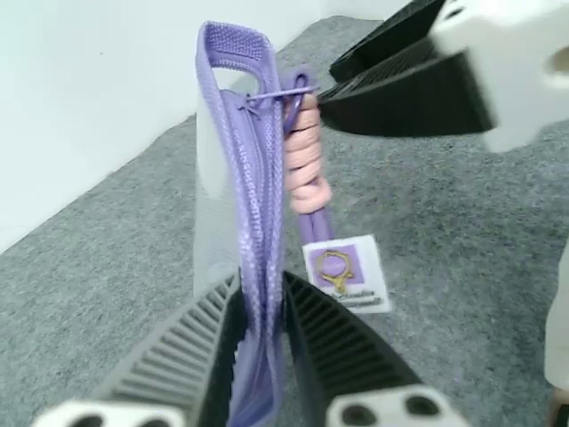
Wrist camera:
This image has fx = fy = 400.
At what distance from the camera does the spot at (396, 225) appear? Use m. ~0.338 m
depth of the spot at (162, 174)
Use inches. ~19.5 in
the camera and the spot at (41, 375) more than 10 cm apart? yes
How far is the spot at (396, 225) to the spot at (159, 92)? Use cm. ~39.4 cm
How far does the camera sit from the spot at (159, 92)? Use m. ~0.564 m
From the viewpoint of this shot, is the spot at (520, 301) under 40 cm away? yes
